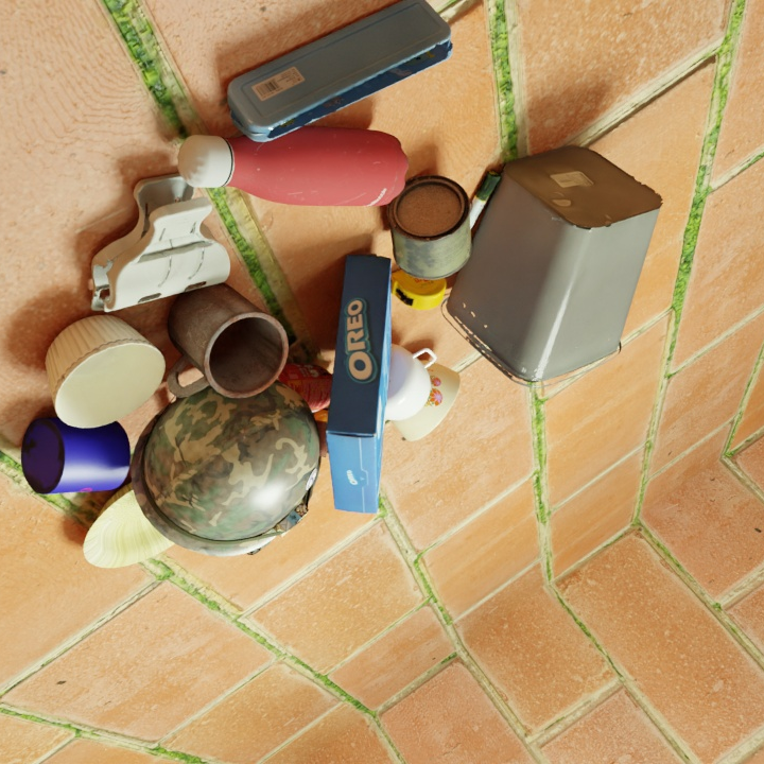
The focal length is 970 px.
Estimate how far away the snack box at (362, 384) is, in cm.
112.4
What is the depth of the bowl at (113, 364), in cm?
95.5
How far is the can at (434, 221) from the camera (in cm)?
107.4
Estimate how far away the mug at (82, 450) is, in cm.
102.7
